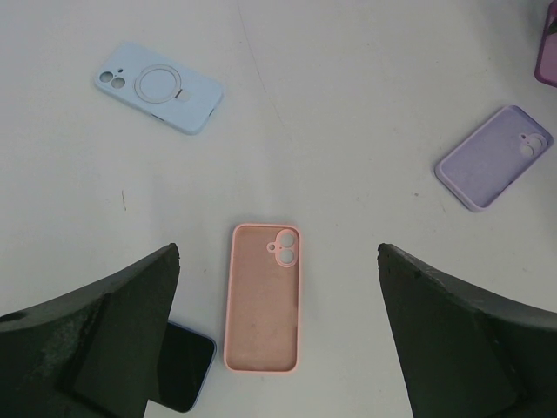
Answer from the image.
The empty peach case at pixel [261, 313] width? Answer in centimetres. 7.5 centimetres.
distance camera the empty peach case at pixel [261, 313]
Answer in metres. 0.353 metres.
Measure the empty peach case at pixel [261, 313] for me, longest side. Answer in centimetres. 15.1 centimetres.
